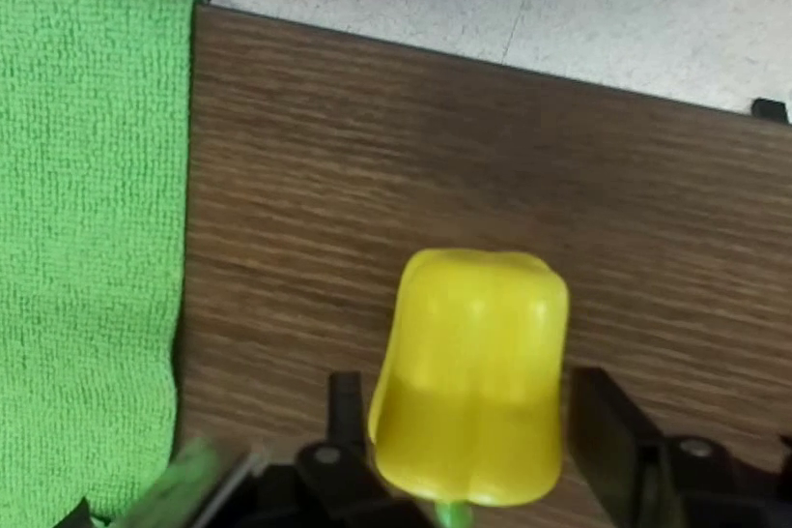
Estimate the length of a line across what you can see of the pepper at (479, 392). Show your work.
Physical size ≈ 4.3 cm
Edge pixels: (375, 387), (561, 396)
Size in the image = sqrt((561 - 375)^2 + (396 - 387)^2) = 186 px
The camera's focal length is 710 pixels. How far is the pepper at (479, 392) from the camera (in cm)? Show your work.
Depth = focal length * physical size / size in the image = 710 * 4.3 / 186 = 16.4 cm
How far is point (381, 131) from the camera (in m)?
0.189
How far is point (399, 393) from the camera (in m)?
0.163
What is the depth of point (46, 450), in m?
0.234
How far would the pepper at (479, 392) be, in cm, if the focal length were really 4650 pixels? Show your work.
Depth = focal length * physical size / size in the image = 4650 * 4.3 / 186 = 107.5 cm
